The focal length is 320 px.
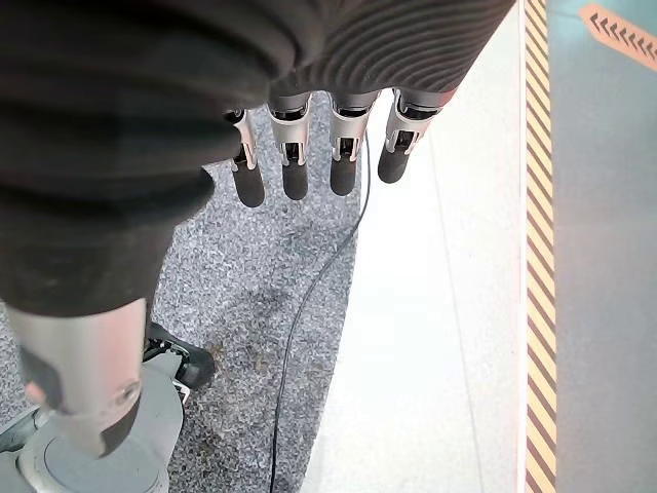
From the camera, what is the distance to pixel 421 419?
24.31 inches

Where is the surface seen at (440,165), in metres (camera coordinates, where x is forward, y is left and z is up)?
(0.758, -0.295, 0.229)

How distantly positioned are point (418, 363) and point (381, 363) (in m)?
0.081

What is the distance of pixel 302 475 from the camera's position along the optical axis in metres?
0.533

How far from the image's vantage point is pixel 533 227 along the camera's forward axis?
806 millimetres

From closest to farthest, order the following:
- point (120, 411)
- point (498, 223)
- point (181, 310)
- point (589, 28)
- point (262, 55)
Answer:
point (262, 55), point (120, 411), point (181, 310), point (498, 223), point (589, 28)

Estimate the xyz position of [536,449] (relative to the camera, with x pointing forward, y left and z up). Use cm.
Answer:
(68.2, -46.5, -39.0)

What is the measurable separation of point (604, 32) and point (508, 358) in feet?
3.820

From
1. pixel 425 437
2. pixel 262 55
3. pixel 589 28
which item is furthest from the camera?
pixel 589 28

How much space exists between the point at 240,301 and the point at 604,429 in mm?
875

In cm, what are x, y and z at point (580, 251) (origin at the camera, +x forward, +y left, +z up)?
(83.4, -68.1, 3.2)

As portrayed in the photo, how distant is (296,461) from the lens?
534mm

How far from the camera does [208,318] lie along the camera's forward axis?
53.4 centimetres

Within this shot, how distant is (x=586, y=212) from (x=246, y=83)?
3.607ft

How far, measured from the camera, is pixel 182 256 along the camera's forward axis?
0.539 meters

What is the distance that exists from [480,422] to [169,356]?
0.604 meters

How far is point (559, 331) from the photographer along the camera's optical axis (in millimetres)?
761

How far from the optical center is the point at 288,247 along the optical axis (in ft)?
1.966

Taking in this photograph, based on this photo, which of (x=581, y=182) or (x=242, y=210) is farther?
(x=581, y=182)

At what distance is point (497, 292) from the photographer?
734 millimetres

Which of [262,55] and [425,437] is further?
[425,437]

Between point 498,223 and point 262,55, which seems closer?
point 262,55

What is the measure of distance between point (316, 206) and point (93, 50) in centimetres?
60.0
